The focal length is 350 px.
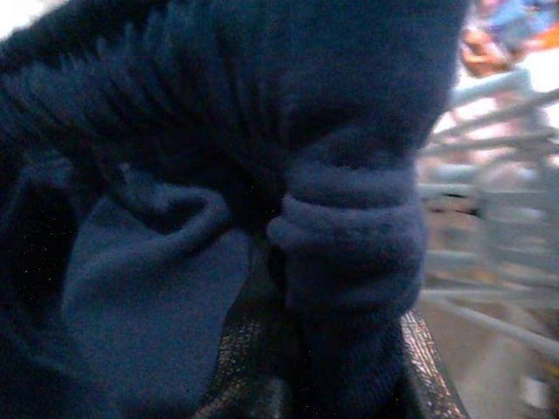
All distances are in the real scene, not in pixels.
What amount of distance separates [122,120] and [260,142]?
42mm

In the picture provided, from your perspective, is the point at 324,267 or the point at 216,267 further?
the point at 216,267

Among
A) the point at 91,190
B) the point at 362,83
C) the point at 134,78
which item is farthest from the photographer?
the point at 91,190

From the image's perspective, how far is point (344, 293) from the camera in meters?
0.056

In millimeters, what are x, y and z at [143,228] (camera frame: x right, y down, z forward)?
(-42, 7, 107)

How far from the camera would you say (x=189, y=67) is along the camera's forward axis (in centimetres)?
6.8

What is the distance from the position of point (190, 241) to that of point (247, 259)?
0.052 ft

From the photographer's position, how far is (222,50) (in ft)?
0.206

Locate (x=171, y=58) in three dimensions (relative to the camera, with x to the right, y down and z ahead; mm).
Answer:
(-22, -29, 69)

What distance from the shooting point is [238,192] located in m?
0.096

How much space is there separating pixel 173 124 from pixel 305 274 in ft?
0.169

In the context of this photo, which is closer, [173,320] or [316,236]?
[316,236]

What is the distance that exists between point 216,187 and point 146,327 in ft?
0.137

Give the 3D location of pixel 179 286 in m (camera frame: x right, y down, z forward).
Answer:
(-0.027, 0.022, 0.095)

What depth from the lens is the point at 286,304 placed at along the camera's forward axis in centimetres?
6.2

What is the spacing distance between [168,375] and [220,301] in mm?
21

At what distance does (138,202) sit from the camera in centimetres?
10.4

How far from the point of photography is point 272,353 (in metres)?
0.057

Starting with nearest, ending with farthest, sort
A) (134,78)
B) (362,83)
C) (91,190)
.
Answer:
1. (362,83)
2. (134,78)
3. (91,190)

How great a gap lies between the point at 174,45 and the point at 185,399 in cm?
7.8

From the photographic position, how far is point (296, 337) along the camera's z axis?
6.0 cm

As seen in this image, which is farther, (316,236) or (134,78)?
(134,78)

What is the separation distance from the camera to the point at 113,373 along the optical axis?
8.8cm
